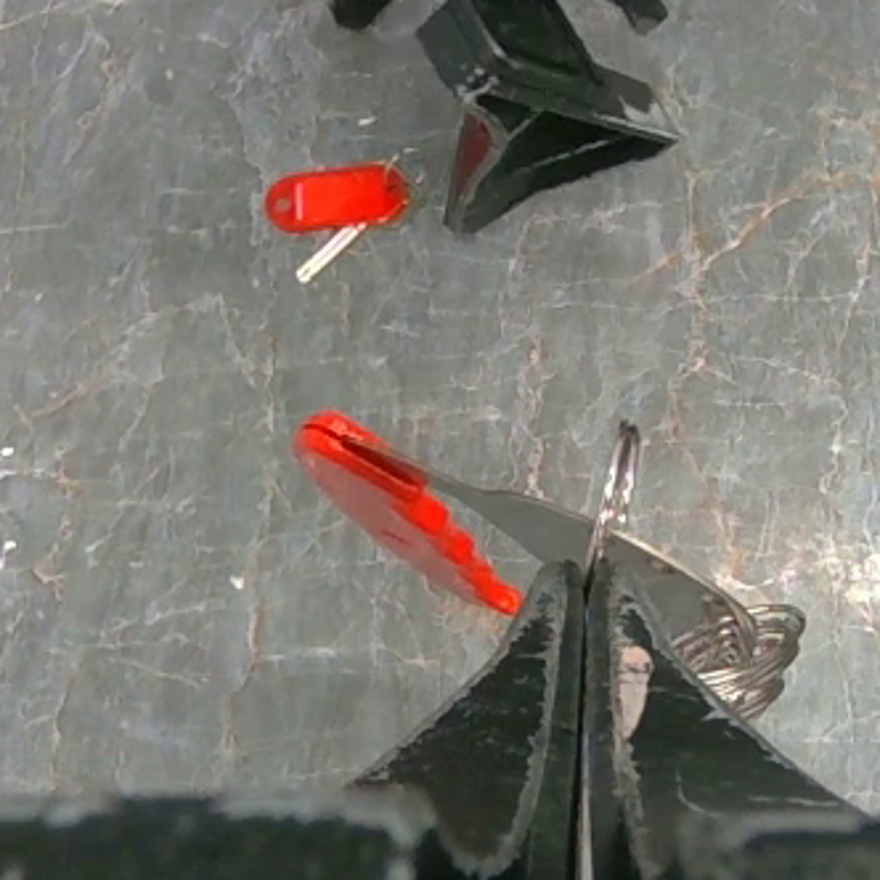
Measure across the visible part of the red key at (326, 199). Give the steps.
Real size ≈ 4.9 cm
Endpoints: (267, 207), (406, 190)
Size in pixels = √((406 − 267)² + (207 − 190)²) = 140 px
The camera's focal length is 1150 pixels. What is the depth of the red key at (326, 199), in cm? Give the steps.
Distance = focal length × real size / size in pixels = 1150 × 4.9 / 140 = 40.2 cm
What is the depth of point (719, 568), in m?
0.364
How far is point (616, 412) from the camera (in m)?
0.378
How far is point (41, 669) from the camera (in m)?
0.350
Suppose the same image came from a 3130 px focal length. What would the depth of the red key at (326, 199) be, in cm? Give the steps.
Distance = focal length × real size / size in pixels = 3130 × 4.9 / 140 = 109.6 cm
